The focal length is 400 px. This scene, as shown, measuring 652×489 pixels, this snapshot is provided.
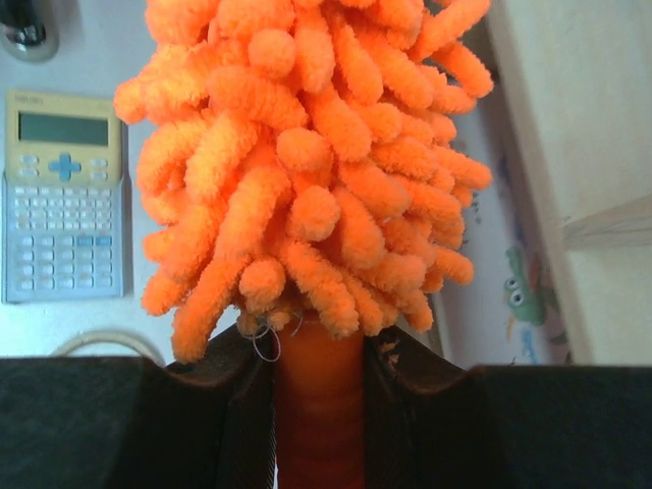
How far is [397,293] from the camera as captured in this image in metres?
0.095

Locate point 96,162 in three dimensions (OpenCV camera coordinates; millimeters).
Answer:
(-182, -69, 318)

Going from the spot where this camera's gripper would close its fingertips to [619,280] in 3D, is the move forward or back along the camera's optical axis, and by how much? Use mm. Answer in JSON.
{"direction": "forward", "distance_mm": 41}

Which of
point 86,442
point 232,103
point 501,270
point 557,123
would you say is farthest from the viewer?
point 501,270

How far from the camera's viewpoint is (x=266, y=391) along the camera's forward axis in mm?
84

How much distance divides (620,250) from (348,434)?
6.69 inches

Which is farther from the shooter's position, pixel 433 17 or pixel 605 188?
pixel 605 188

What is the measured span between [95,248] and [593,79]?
1.125ft

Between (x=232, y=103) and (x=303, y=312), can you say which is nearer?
(x=232, y=103)

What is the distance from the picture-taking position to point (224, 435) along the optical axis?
5.8cm

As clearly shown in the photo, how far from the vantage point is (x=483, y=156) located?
0.310m

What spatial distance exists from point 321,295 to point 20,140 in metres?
0.327

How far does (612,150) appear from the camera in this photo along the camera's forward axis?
19.6 centimetres

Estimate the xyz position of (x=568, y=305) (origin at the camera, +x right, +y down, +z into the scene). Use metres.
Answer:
(0.114, 0.026, 0.186)

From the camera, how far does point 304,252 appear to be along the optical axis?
85 millimetres

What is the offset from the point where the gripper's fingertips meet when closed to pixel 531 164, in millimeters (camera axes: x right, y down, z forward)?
(97, -56, 35)

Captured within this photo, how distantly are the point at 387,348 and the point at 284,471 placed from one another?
4.7 cm

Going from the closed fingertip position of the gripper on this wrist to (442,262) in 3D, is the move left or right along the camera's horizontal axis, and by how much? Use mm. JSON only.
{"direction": "right", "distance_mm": 32}

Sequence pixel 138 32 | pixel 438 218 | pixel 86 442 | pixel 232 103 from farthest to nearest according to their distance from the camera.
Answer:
pixel 138 32 > pixel 438 218 > pixel 232 103 > pixel 86 442

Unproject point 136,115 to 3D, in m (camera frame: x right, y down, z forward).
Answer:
(-0.038, -0.027, 0.080)

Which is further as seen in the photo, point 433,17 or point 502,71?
point 502,71

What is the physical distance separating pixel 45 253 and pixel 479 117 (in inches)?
13.65

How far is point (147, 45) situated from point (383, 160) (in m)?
0.354

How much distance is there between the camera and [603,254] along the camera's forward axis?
0.187m

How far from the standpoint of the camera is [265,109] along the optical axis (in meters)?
0.076

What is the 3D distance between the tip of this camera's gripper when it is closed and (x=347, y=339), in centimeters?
5.1

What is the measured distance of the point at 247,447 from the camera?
0.218 feet
